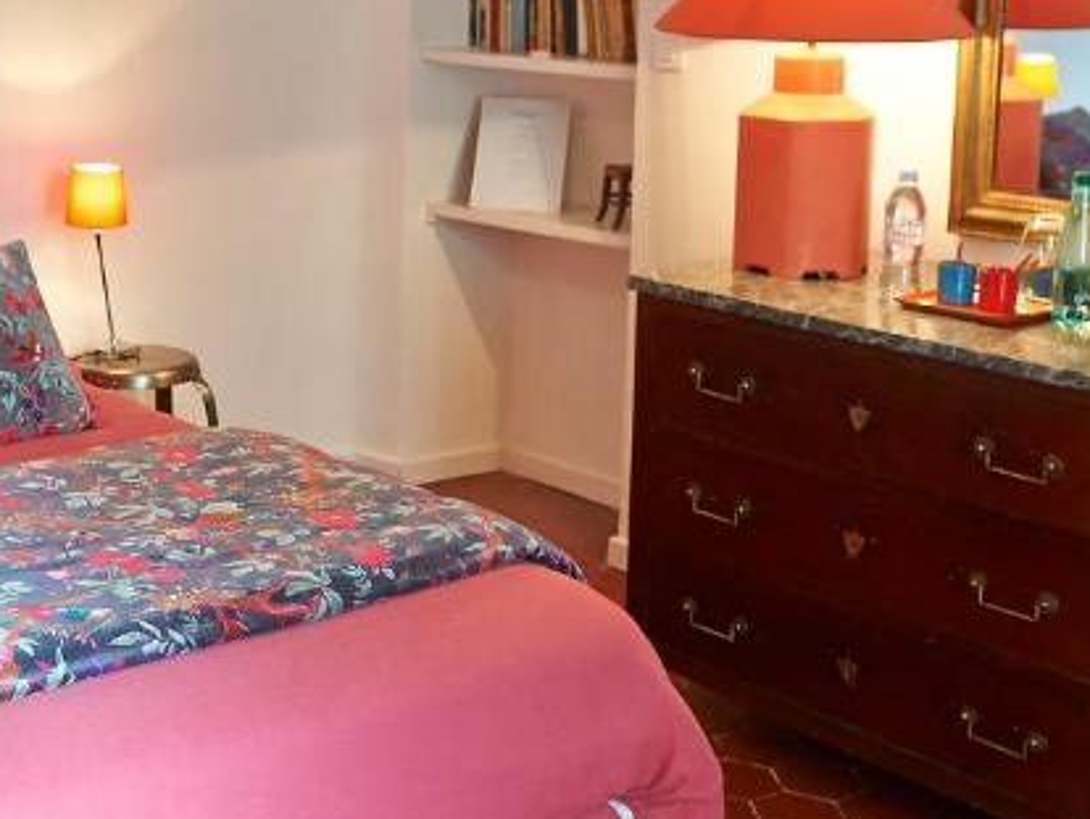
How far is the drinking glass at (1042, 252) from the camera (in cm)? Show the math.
Edges: (1043, 214), (1034, 298)
Actual size ≈ 15.0 cm
Size in the image = √((1043 − 1034)² + (298 − 214)²) = 84 px
Focal length ≈ 2140 px
Distance from the camera = focal length × actual size ÷ size in the image = 2140 × 15.0 ÷ 84 = 382.1 cm
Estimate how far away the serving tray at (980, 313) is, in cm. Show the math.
Edges: (897, 305), (1051, 315)
Actual size ≈ 26.1 cm
Size in the image = √((1051 − 897)² + (315 − 305)²) = 154 px
Distance from the camera = focal length × actual size ÷ size in the image = 2140 × 26.1 ÷ 154 = 362.7 cm
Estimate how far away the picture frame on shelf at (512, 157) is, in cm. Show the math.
Edges: (518, 96), (518, 215)
Actual size ≈ 30.7 cm
Size in the image = 215 − 96 = 119 px
Distance from the camera = focal length × actual size ÷ size in the image = 2140 × 30.7 ÷ 119 = 552.1 cm
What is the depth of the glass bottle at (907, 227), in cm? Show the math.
Edges: (907, 169), (899, 299)
Actual size ≈ 23.3 cm
Size in the image = √((907 − 899)² + (299 − 169)²) = 130 px
Distance from the camera = focal length × actual size ÷ size in the image = 2140 × 23.3 ÷ 130 = 383.6 cm
